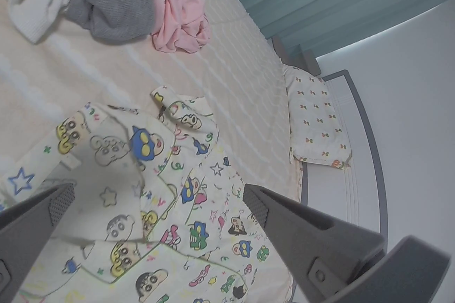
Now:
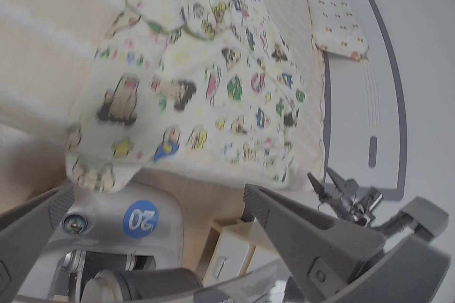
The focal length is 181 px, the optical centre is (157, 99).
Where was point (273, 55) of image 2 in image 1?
[230, 231]
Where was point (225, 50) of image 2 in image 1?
[143, 278]
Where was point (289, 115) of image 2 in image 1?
[240, 287]
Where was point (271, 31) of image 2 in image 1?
[231, 203]
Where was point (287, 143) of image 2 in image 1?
out of view
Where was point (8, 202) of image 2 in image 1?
out of view
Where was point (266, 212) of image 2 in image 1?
on the gripper
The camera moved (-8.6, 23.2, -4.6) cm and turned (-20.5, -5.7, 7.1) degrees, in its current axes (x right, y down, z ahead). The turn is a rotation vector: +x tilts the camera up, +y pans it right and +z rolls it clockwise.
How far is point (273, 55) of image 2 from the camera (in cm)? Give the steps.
Same point in image 1: (230, 231)
Lens distortion: too large to triangulate
Depth ≈ 40.4 cm
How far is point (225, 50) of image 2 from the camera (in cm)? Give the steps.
Same point in image 1: (143, 278)
Lens distortion: too large to triangulate
Depth ≈ 28.7 cm
